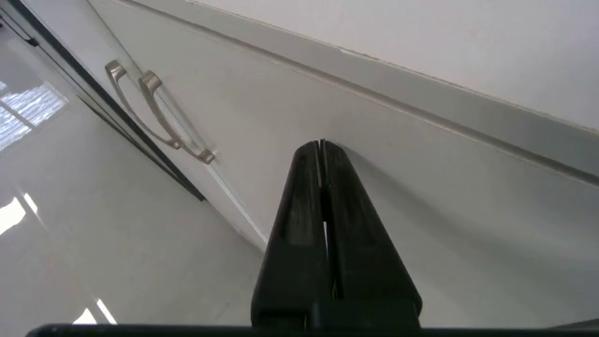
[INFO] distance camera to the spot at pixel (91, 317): 959mm.
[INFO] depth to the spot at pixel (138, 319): 915mm.
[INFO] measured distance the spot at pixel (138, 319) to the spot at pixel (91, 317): 181mm.
